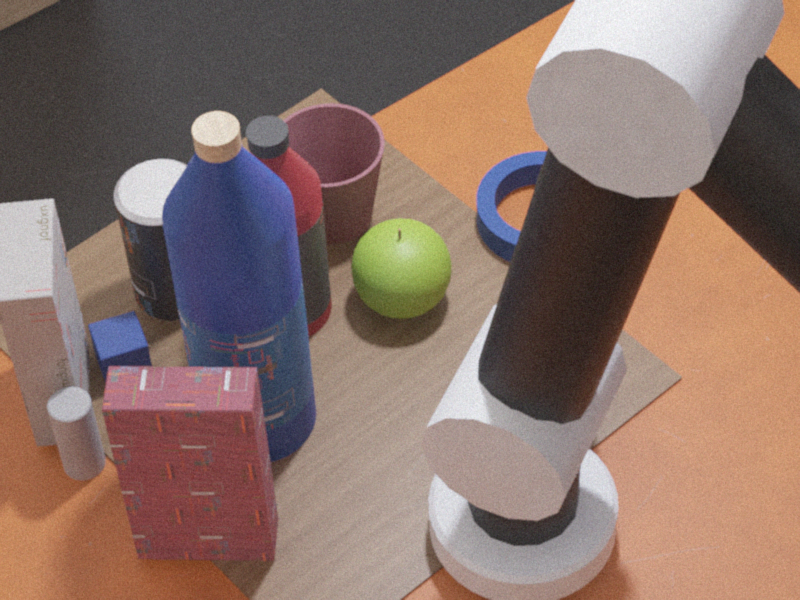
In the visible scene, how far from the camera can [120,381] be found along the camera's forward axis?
1.362 m

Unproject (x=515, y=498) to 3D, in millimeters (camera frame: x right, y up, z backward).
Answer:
(76, -130, -1365)

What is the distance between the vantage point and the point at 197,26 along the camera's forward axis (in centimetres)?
304.7

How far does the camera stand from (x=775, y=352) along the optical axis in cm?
159.0

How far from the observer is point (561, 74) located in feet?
3.449

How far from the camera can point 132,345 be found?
156.5 centimetres

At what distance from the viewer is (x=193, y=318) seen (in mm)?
1421

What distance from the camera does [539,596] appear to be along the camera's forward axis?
144.3cm

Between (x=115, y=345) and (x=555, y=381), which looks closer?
(x=555, y=381)

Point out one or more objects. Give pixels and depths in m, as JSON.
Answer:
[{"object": "bottle", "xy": [242, 276], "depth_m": 1.371}, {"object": "box", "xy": [192, 461], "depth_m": 1.390}]

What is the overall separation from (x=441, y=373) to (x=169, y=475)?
0.267m

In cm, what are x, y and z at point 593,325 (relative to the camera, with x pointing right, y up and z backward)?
(11.5, -1.5, -123.4)

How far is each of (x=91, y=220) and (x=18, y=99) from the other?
26.5cm

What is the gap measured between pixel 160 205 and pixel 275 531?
0.256 m

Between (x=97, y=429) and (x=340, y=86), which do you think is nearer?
(x=97, y=429)

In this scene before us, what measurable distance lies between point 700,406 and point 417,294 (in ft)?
0.749

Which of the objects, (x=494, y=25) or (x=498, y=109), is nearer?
(x=498, y=109)

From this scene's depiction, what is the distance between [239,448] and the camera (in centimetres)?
137.6
